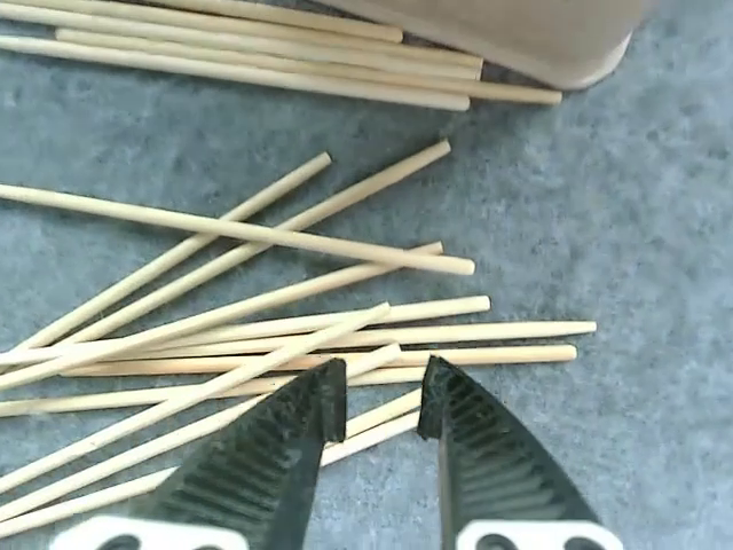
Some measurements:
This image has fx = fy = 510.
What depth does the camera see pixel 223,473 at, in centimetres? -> Close to 8.7 cm.
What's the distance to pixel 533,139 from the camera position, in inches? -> It's about 7.4 in away.
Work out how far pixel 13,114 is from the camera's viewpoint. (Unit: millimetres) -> About 205 mm from the camera.
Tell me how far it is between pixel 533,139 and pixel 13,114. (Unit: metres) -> I'd say 0.203 m.
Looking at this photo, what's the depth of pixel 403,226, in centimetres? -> Estimated at 19.2 cm.
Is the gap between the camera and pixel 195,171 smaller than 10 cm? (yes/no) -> No.
